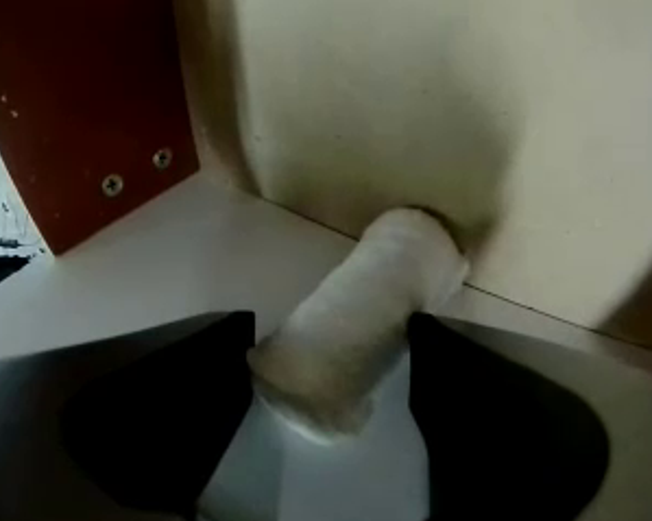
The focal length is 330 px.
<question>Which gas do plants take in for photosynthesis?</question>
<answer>Carbon dioxide</answer>
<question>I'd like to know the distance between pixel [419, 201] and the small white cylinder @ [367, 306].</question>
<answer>5.0 centimetres.</answer>
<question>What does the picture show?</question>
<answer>A gripper's two black fingers are on either side of a whitish, roughly cylindrical object on a pale surface, near a cream panel and a dark red panel with screws.</answer>
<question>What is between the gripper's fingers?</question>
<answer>A whitish, roughly cylindrical object</answer>
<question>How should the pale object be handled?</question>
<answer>Grip it gently around its sides, since it may be soft, and lift it slowly away from the panel.</answer>
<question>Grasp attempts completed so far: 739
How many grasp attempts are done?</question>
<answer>739 grasp attempts have been completed.</answer>
